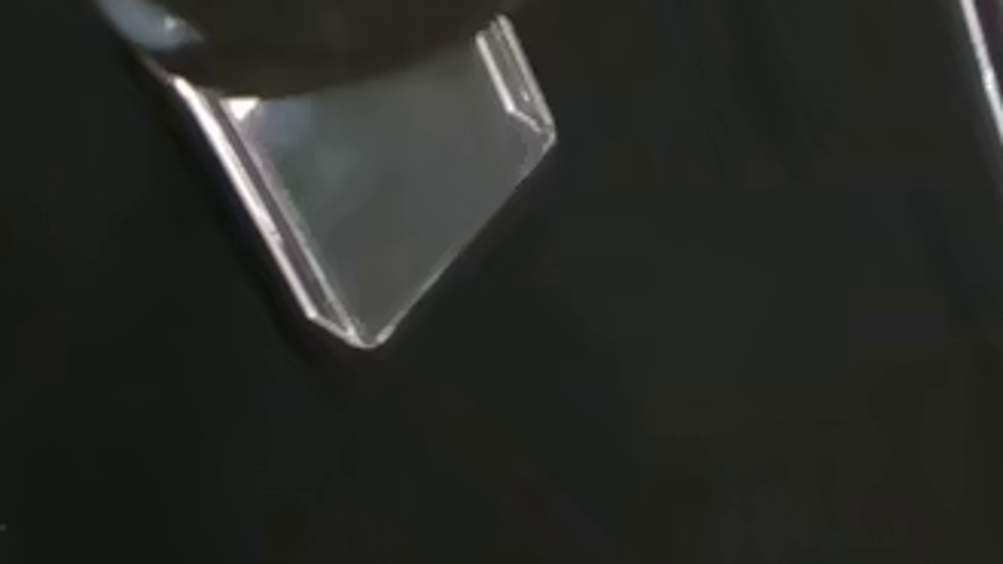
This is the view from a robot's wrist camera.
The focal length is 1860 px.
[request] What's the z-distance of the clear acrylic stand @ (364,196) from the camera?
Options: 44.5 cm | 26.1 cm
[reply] 44.5 cm
